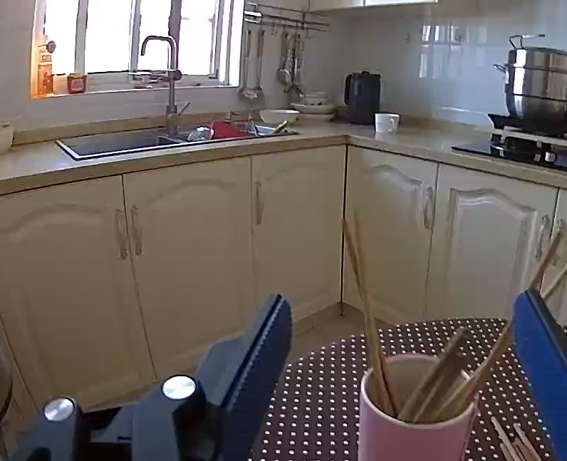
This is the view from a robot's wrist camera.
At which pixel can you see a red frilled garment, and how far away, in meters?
not in the image

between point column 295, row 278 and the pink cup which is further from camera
point column 295, row 278

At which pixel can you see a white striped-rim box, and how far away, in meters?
not visible

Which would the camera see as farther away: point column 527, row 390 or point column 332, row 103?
point column 332, row 103

